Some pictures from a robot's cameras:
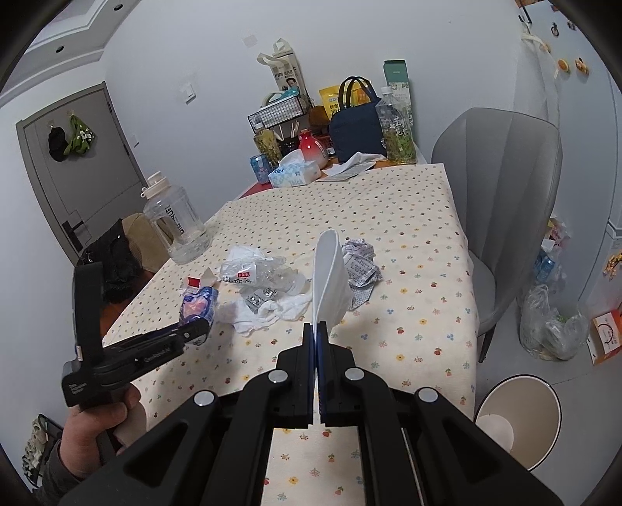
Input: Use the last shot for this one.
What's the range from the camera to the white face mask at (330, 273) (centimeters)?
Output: 13.9 centimeters
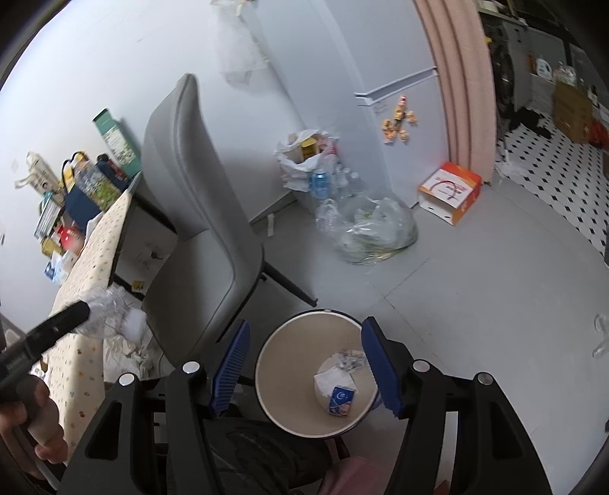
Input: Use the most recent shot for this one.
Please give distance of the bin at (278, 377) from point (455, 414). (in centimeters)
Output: 56.1 centimeters
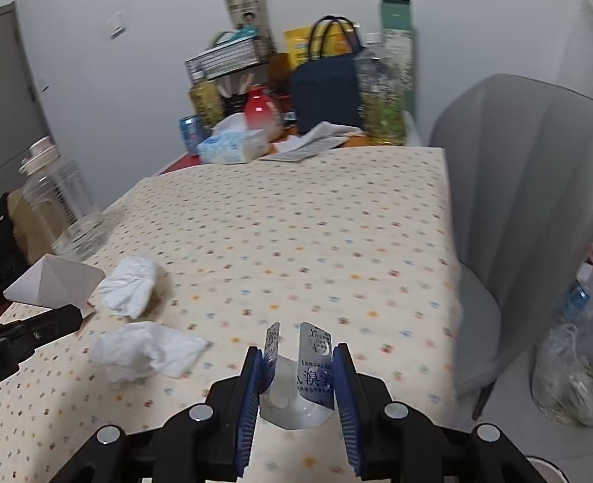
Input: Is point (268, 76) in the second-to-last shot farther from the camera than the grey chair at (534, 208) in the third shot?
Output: yes
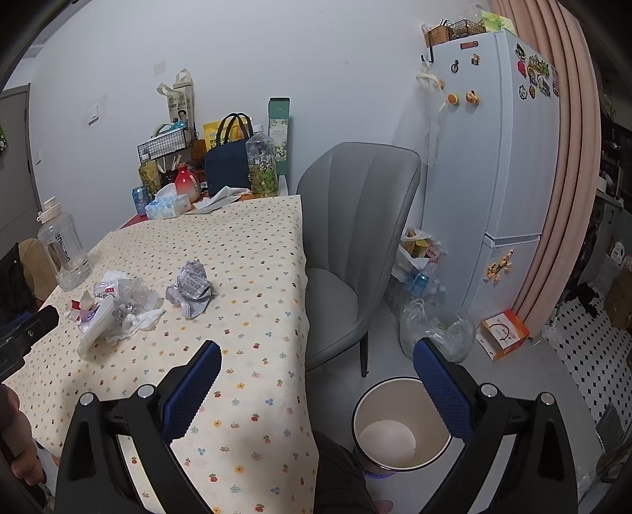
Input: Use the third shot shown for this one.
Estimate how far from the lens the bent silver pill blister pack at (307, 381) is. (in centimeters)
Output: 10.7 centimeters
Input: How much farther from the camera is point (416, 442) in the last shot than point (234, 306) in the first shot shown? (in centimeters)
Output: 21.8 centimeters
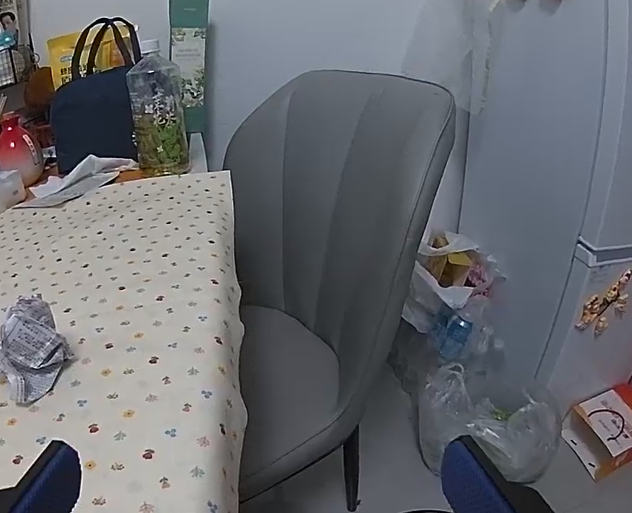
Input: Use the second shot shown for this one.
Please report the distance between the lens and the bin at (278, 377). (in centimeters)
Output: 46.1 centimeters
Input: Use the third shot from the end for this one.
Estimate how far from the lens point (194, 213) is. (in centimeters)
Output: 48.8 centimeters
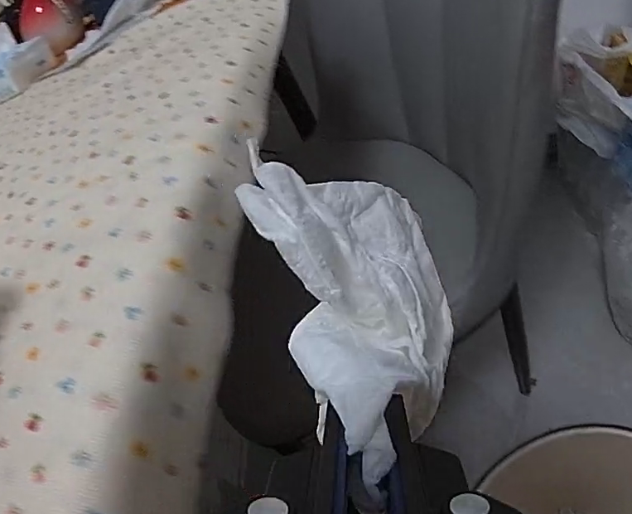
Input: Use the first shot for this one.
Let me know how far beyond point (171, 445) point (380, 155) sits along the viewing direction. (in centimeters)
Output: 61.4 centimeters
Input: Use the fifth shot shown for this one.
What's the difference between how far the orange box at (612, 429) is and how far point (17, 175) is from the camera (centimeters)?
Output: 33.7 centimeters
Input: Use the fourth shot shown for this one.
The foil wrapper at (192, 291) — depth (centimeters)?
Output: 29.8 centimeters
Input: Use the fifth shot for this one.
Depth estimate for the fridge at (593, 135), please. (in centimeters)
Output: 79.0 centimeters
